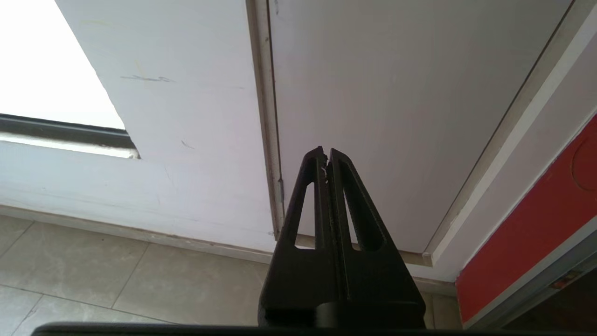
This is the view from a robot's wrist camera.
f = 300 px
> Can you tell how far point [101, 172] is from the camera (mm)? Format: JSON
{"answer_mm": 1006}
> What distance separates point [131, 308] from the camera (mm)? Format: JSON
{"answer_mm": 1109}
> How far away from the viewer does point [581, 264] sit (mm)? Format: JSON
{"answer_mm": 593}
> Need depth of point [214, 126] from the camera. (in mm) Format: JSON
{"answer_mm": 773}
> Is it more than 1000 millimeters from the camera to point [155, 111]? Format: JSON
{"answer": false}
